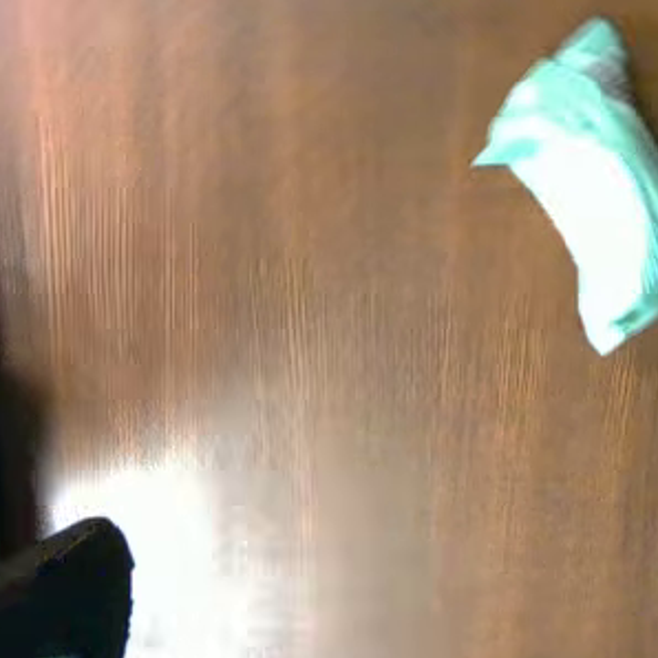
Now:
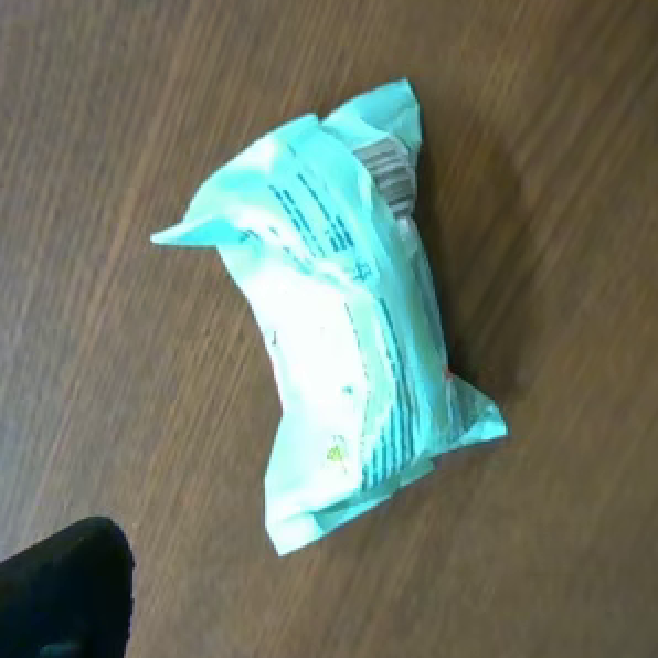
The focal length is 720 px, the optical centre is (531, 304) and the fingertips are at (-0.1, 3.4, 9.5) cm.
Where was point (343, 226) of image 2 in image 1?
[585, 116]
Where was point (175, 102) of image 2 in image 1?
[466, 84]
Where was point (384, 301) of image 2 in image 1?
[623, 157]
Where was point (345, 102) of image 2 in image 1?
[565, 43]
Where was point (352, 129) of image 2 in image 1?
[575, 59]
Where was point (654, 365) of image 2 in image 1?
out of view
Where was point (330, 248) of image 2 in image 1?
[581, 130]
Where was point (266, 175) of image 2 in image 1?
[528, 101]
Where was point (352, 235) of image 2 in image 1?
[592, 120]
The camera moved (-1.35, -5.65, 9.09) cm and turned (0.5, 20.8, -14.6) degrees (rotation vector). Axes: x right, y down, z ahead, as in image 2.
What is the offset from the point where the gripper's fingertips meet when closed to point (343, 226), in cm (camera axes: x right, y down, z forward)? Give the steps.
In image 1: (585, 116)
Lens distortion: small
With the camera's turn undone = (585, 116) rotated by (-0.5, -20.8, 14.6) degrees = (368, 104)
Shift in y = 104 - 226 = -122 px
Pixels from centre = 104 - 304 = -200 px
Depth = (focal length × move down - pixels from centre × move ahead) / shift = (720 × (-5.65) - (-200) × 9.09) / (-122) = (-4068 - (-1818)) / (-122) = -2250 / (-122) = 18.4 cm
Right of the camera = (x - centre x) × depth / focal length = (343 - 531) × 18.4 / 720 = -4.8 cm
Down from the camera = (y - centre y) × depth / focal length = (226 - 304) × 18.4 / 720 = -2.0 cm
From the fingertips = (right, down, depth) - fingertips = (-4.8, -2.0, 18.4) - (-0.1, 3.4, 9.5) = (-4.7, -5.4, 8.9) cm
Between the fingers? no
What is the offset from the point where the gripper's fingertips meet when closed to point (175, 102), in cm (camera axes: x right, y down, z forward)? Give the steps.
In image 1: (466, 84)
Lens distortion: small
With the camera's turn undone = (466, 84) rotated by (-0.5, -20.8, 14.6) degrees = (250, 26)
Shift in y = 26 - 102 = -76 px
Pixels from centre = 26 - 304 = -278 px
Depth = (focal length × move down - pixels from centre × move ahead) / shift = (720 × (-5.65) - (-278) × 9.09) / (-76) = (-4068 - (-2527.02)) / (-76) = -1540.98 / (-76) = 20.3 cm
Right of the camera = (x - centre x) × depth / focal length = (175 - 531) × 20.3 / 720 = -10.0 cm
Down from the camera = (y - centre y) × depth / focal length = (102 - 304) × 20.3 / 720 = -5.7 cm
From the fingertips = (right, down, depth) - fingertips = (-10.0, -5.7, 20.3) - (-0.1, 3.4, 9.5) = (-9.9, -9.1, 10.8) cm
Between the fingers? no
